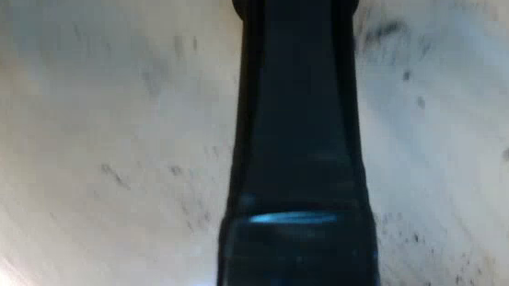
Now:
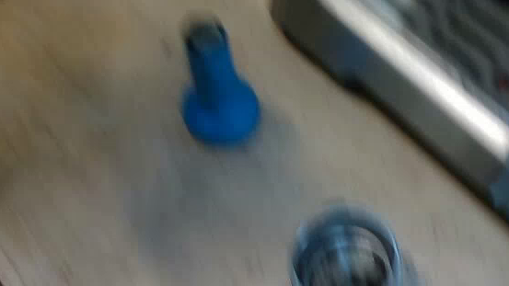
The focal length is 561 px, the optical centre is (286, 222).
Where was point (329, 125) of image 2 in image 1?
out of view
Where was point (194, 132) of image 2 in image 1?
out of view
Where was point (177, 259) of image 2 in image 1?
[78, 47]
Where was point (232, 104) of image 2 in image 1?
out of view
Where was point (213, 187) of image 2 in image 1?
out of view
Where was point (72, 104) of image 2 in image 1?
out of view
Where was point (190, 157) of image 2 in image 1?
out of view
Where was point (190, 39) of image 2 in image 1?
out of view
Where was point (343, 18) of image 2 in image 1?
out of view
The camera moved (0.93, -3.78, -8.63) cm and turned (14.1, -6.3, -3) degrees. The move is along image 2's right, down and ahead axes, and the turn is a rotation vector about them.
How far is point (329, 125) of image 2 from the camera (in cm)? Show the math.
Same point in image 1: out of view, so can't triangulate
Depth ≈ 37.3 cm
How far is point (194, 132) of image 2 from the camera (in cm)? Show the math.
Same point in image 1: out of view, so can't triangulate
Depth ≈ 36.1 cm
